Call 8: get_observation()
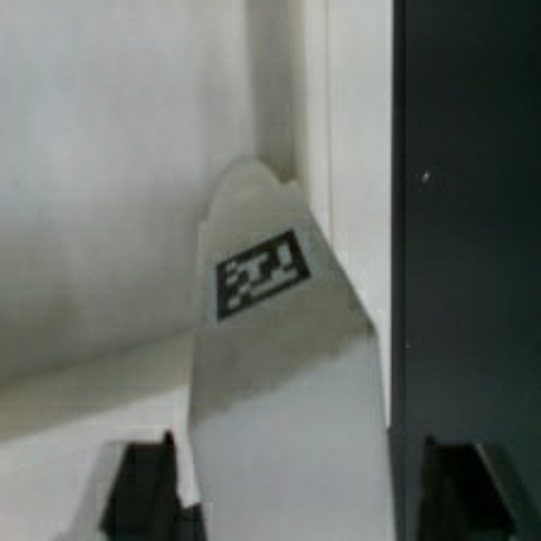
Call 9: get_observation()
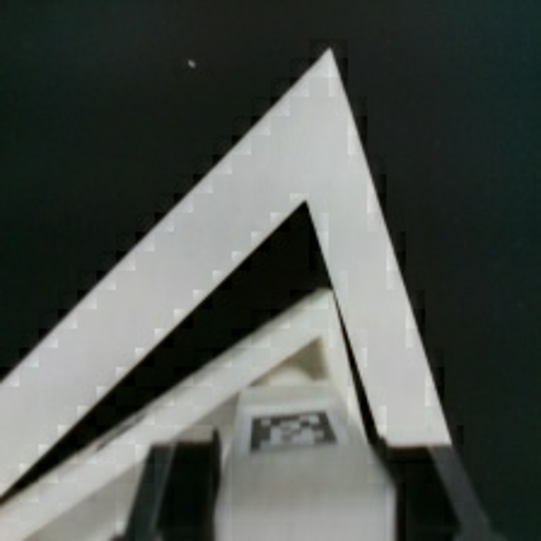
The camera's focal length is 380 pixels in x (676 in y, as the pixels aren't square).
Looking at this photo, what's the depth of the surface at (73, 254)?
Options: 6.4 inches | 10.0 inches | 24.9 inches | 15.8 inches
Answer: 6.4 inches
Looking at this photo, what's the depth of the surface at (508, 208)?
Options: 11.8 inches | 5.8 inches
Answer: 5.8 inches
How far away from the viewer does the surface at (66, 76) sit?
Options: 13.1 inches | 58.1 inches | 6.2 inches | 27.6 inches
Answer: 6.2 inches
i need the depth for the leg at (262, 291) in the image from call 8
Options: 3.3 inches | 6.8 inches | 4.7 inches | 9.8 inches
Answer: 3.3 inches
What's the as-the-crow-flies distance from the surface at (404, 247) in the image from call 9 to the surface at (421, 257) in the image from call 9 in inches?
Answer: 0.3 inches.
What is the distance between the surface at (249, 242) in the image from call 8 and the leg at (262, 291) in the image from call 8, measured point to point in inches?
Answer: 0.8 inches.
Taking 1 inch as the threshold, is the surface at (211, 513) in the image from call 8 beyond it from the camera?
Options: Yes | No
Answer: Yes
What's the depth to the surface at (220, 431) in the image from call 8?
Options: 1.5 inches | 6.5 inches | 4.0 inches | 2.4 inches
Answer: 2.4 inches
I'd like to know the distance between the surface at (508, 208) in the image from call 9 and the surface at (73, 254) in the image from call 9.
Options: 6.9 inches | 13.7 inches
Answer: 6.9 inches
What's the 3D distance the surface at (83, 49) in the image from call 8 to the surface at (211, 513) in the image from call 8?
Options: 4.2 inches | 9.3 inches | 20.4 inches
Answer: 4.2 inches
